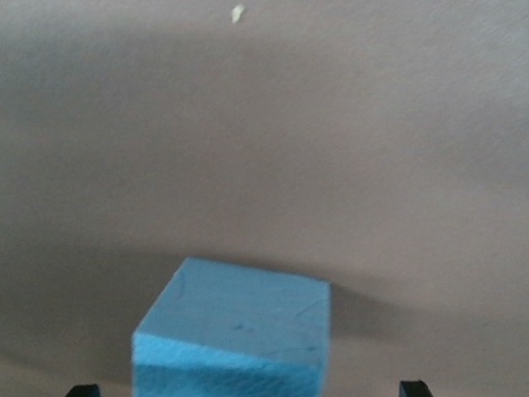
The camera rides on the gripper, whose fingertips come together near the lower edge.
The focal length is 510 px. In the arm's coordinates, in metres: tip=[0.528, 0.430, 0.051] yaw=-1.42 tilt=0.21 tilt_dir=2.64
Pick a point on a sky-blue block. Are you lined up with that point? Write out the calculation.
Sky-blue block: at (231, 345)
Going straight down, the gripper lands at: (251, 393)
Offset right in the picture: about -0.005 m
Offset up in the picture: about 0.023 m
Picture right, in the arm's axes = (cos(yaw), sin(yaw)) = (cos(-1.42), sin(-1.42)) = (0.150, -0.989)
Picture up, in the arm's axes = (-sin(yaw), cos(yaw)) = (0.989, 0.150)
Move = offset right * picture right + offset up * picture up = -0.005 * (0.150, -0.989) + 0.023 * (0.989, 0.150) = (0.022, 0.008) m
New position = tip + move = (0.528, 0.430) + (0.022, 0.008) = (0.550, 0.438) m
Length of the move = sqrt(0.022^2 + 0.008^2) = 0.023 m
Lined up (within 0.02 m)? 0.023 >= 0.02, so no
